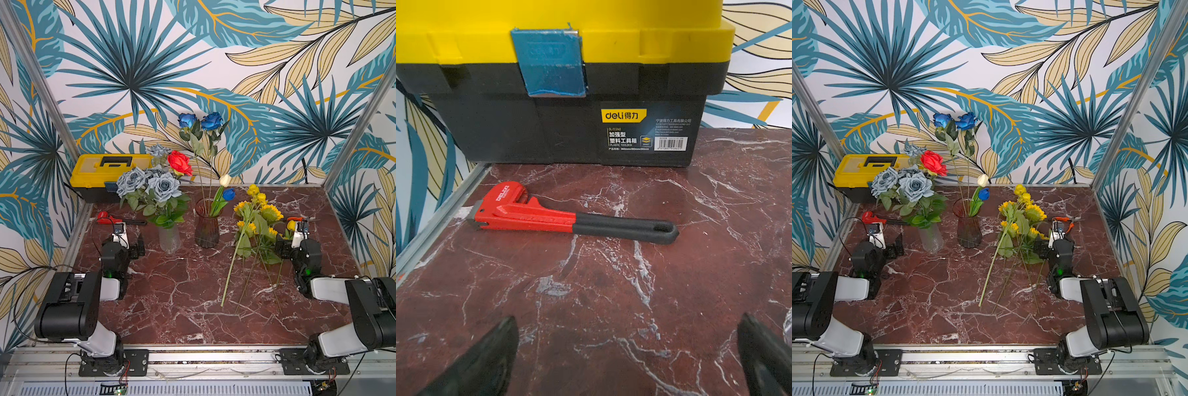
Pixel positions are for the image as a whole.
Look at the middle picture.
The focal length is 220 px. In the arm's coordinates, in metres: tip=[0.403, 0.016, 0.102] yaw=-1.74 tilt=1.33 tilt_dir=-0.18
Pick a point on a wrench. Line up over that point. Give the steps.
Wrench: at (524, 215)
Spot straight below the gripper: (625, 378)
Gap right in the image: about -0.111 m
Gap up in the image: about 0.132 m
Image right, in the arm's axes = (cos(yaw), sin(yaw)) = (cos(-1.74), sin(-1.74)) = (-0.168, -0.986)
Image up, in the arm's axes = (-sin(yaw), cos(yaw)) = (0.986, -0.168)
Move = gap right * image right + gap up * image up = -0.111 * (-0.168, -0.986) + 0.132 * (0.986, -0.168) = (0.149, 0.087) m
Target = tip + move = (0.403, 0.016) + (0.149, 0.087) = (0.552, 0.103) m
Distance to move = sqrt(0.149^2 + 0.087^2) = 0.173 m
Lined up to begin with (within 0.02 m)? 0.173 >= 0.02, so no
